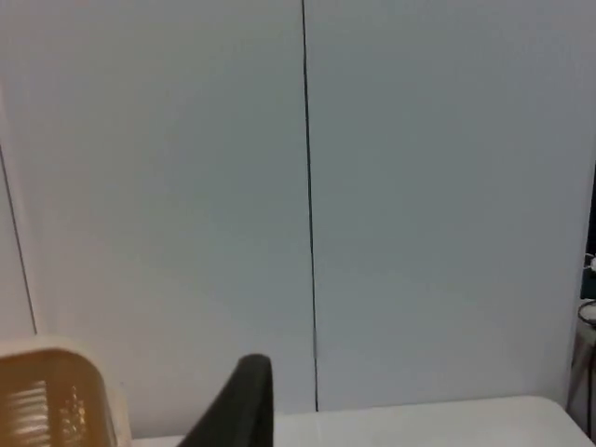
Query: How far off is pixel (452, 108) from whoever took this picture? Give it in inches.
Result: Roughly 29.7 in from the viewpoint.
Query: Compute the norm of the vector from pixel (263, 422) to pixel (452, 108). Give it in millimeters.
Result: They're about 722 mm apart.
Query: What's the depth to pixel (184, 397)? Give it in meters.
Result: 0.865 m or so.
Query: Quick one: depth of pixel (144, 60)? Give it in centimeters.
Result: 70.5 cm.
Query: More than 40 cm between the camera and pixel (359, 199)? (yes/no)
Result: Yes
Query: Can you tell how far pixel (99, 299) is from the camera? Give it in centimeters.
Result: Pixel (99, 299) sits about 80.3 cm away.
